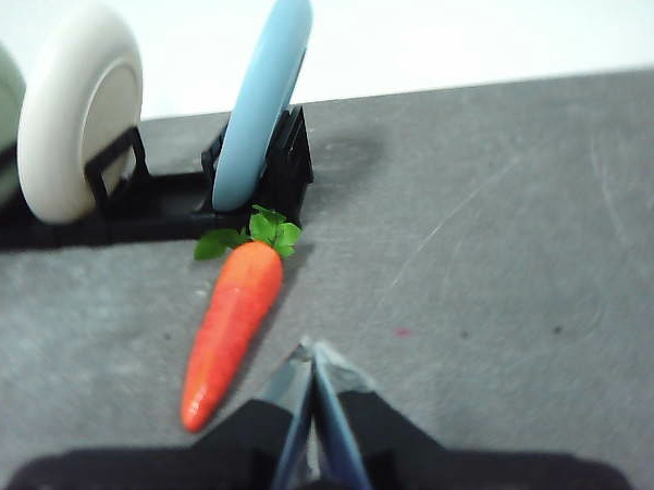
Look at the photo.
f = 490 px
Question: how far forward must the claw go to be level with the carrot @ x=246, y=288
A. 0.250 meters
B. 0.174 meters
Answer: B. 0.174 meters

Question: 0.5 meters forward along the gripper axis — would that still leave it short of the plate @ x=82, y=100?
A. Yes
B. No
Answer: B. No

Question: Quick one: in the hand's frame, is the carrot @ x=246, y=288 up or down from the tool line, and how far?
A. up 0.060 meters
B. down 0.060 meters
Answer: B. down 0.060 meters

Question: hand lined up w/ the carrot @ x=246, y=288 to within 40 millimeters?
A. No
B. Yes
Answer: A. No

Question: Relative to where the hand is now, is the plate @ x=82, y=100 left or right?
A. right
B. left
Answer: B. left

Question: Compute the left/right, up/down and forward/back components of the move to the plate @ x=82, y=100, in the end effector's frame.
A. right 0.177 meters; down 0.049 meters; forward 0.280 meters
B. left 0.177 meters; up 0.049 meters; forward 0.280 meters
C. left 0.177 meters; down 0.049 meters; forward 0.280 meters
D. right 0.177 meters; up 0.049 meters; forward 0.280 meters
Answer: B. left 0.177 meters; up 0.049 meters; forward 0.280 meters

